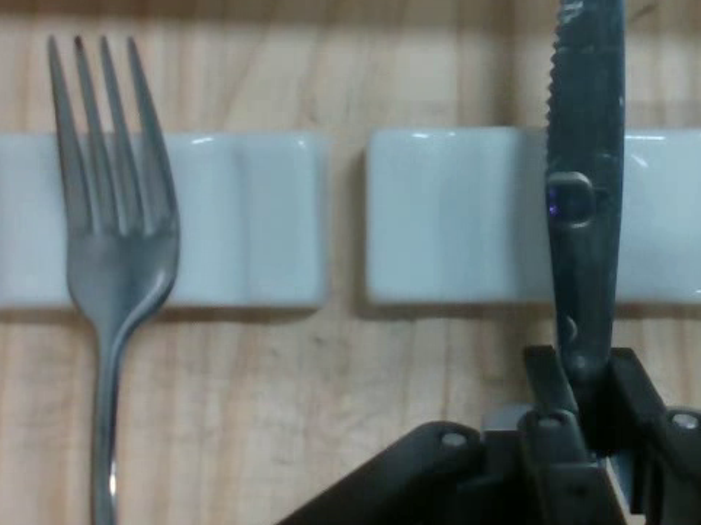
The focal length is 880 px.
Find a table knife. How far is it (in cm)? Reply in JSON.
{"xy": [586, 169], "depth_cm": 17.8}
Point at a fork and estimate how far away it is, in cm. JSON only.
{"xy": [111, 242], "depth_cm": 21.4}
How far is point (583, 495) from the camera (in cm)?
11.1
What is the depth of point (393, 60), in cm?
23.1
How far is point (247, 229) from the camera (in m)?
0.216
